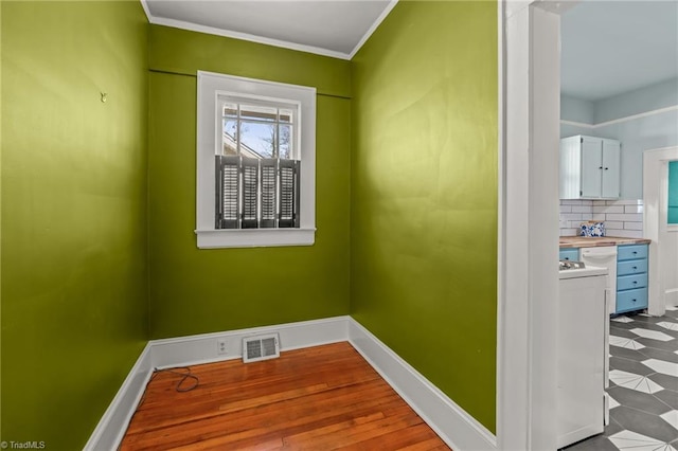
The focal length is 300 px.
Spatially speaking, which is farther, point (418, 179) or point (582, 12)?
point (582, 12)

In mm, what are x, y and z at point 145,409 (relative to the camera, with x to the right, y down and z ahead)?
(-1238, 1177, 1891)

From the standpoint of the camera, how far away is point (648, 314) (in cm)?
379

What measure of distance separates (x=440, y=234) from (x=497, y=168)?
1.61ft

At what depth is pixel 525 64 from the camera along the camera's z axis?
3.92 ft

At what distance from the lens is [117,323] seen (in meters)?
1.65

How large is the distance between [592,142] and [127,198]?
5204mm

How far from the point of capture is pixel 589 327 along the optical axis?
60.5 inches

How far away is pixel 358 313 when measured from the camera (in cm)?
275

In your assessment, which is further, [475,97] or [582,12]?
[582,12]

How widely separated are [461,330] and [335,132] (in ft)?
6.85

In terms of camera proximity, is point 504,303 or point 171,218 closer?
point 504,303

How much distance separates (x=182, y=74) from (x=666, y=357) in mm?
4781

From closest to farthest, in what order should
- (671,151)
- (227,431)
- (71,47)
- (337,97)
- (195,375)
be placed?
(71,47) < (227,431) < (195,375) < (337,97) < (671,151)

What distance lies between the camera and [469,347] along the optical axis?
1.49m

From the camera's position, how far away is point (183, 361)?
2432 mm

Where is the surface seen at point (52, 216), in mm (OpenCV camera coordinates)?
(-1017, -32, 1048)

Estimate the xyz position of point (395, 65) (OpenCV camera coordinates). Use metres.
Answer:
(0.41, -1.15, 2.12)

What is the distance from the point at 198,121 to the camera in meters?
2.45

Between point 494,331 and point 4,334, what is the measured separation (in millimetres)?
1723

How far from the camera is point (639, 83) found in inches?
145

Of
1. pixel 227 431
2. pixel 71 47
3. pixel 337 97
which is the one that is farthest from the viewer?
pixel 337 97

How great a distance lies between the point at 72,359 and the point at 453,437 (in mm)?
1819
